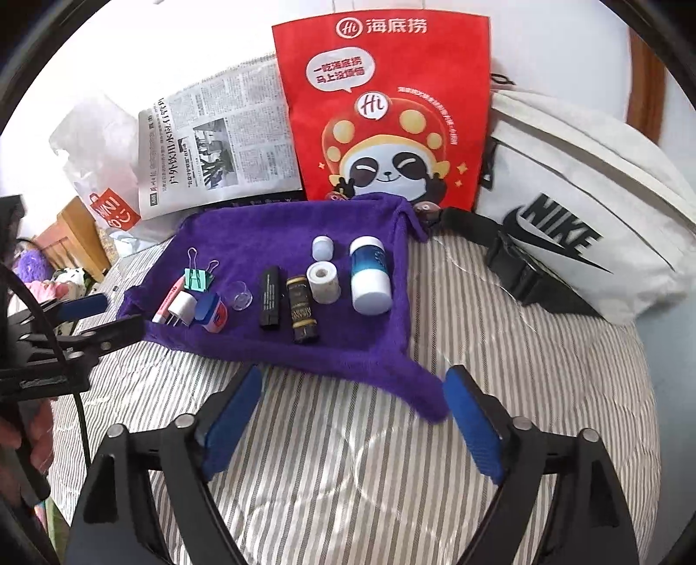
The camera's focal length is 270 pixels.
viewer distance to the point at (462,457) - 16.5cm
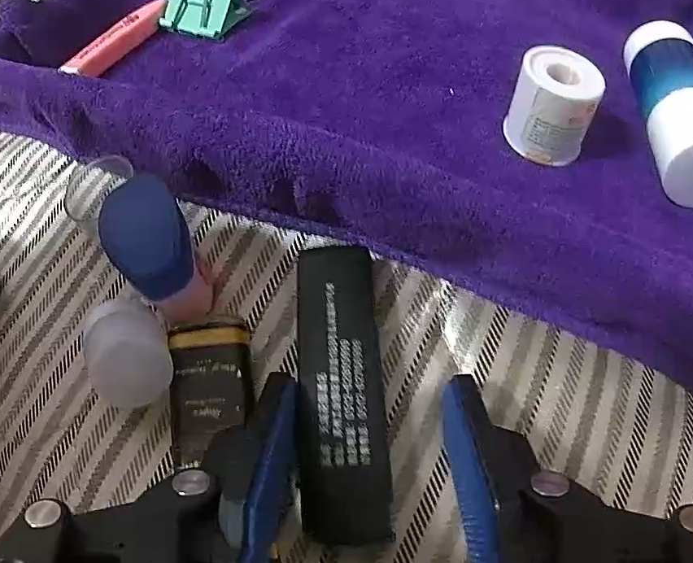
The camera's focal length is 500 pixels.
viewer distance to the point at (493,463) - 8.5cm
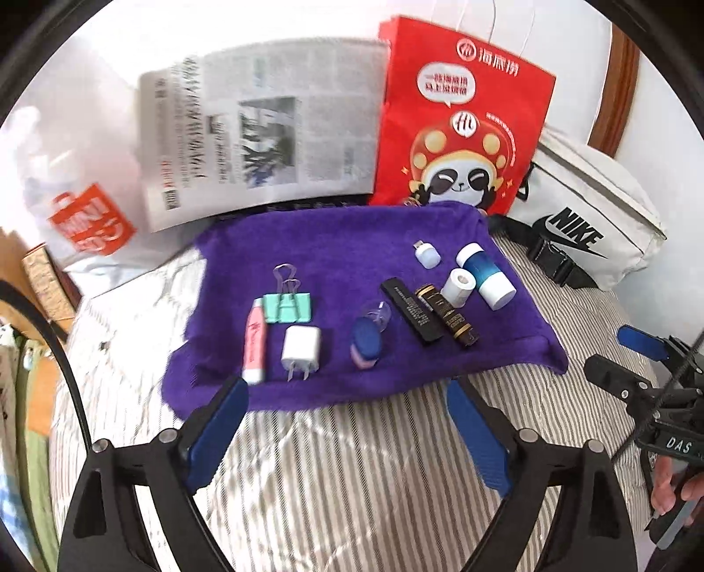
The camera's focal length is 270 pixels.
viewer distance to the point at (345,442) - 19.4cm
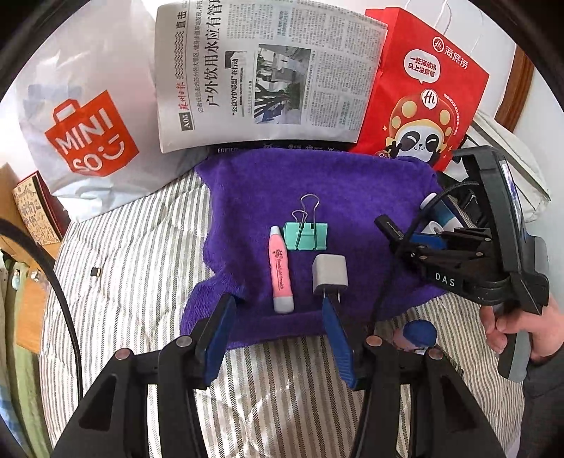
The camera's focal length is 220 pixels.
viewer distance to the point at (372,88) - 21.6cm
